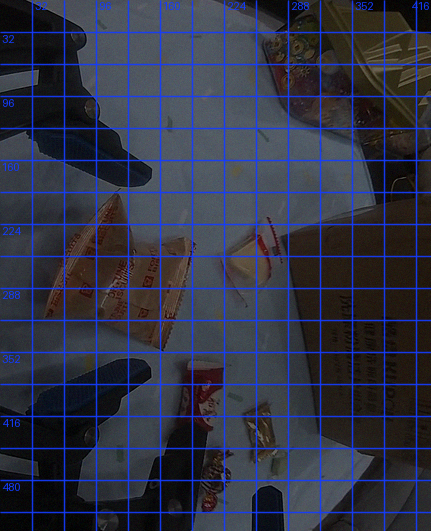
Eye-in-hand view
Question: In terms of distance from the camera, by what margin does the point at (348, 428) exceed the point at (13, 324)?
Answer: 10.4cm

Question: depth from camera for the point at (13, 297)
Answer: 12.0cm

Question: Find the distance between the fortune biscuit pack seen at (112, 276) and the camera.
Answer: 11.6cm

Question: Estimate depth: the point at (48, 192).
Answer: 13.3cm

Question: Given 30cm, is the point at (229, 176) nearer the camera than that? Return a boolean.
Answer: True

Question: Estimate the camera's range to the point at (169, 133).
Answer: 17.8cm

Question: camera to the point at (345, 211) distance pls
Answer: 30.7cm

